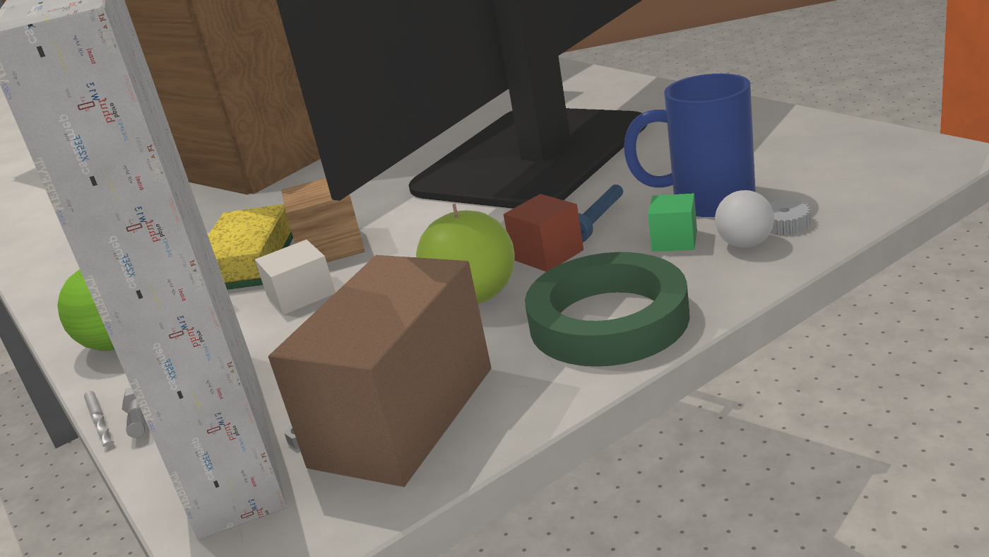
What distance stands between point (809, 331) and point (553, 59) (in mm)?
1265

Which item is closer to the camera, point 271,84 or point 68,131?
point 68,131

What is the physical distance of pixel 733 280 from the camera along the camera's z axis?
680 millimetres

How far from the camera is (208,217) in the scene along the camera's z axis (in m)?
0.964

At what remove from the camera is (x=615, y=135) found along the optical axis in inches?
36.96

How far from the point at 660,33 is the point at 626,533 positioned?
9.609 ft

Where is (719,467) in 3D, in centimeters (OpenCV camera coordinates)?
(39.3, 33.0, 166.5)

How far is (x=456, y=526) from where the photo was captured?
534 mm

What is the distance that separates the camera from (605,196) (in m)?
0.803

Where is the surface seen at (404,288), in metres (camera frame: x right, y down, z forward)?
(-0.055, 0.006, 0.579)

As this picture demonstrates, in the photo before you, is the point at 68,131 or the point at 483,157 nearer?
the point at 68,131

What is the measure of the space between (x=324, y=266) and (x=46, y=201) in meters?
0.515

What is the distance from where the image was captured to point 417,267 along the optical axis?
600 mm

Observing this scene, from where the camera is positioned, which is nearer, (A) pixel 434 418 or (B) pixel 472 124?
(A) pixel 434 418

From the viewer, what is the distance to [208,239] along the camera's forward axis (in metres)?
0.643

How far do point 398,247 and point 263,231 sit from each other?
0.116 meters

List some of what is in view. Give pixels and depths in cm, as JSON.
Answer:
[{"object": "cube", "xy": [544, 232], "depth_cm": 72.5}]

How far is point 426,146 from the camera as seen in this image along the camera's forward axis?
103.4cm
